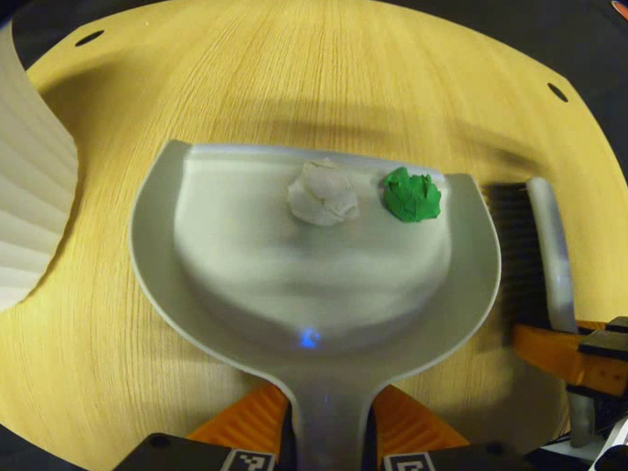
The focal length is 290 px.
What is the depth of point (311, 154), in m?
0.178
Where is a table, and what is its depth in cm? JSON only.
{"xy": [124, 357], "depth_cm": 14.4}
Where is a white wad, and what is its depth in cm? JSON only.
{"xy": [323, 193], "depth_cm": 16.0}
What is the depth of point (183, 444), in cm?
6.7
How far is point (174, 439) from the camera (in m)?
0.068
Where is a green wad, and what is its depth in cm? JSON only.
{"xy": [410, 195], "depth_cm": 17.3}
